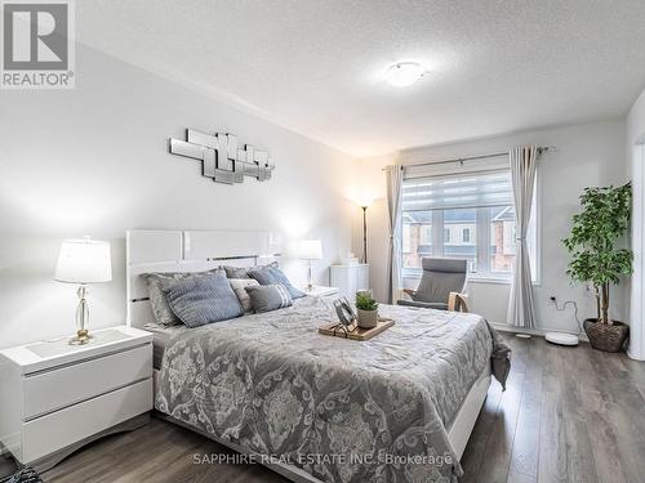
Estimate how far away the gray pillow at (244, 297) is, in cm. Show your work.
Edge pixels: (233, 278), (250, 312)
Real size ≈ 33.7 cm
Size in the image = sqrt((250 - 233)^2 + (312 - 278)^2) = 38 px
Focal length ≈ 350 px
Depth = focal length * real size / size in the image = 350 * 33.7 / 38 = 310.4 cm
